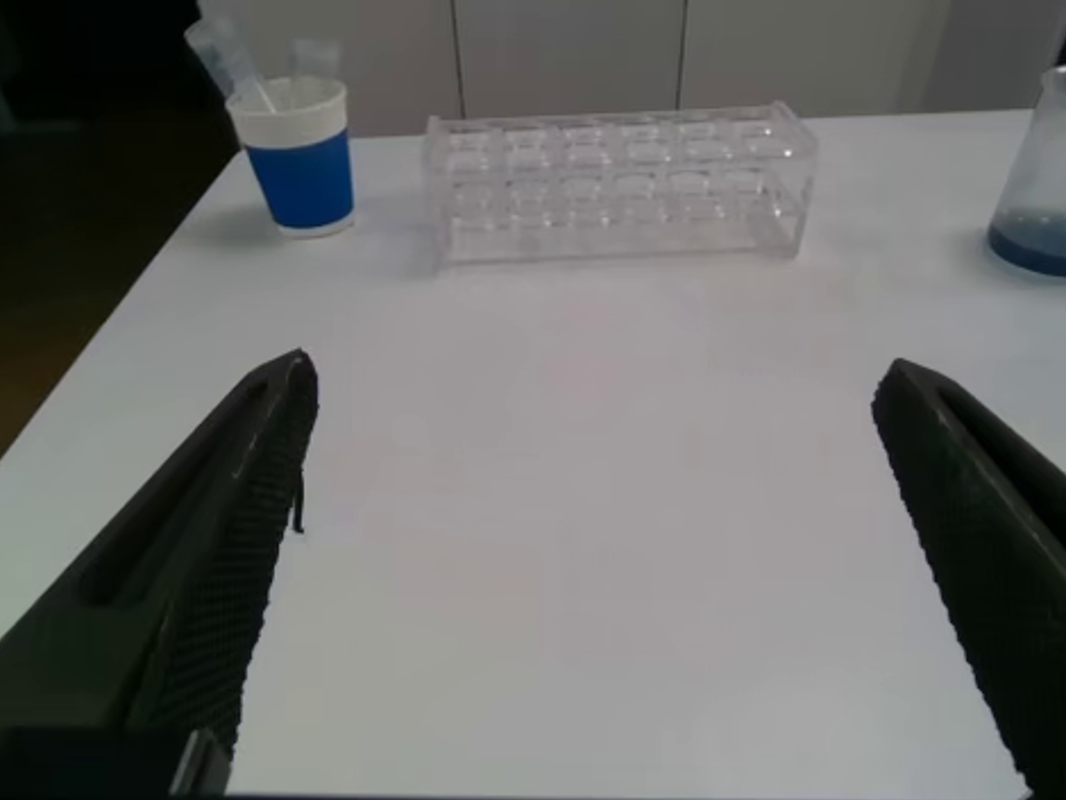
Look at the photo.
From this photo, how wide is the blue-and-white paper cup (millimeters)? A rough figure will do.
64 mm

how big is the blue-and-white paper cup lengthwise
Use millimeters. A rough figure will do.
107 mm

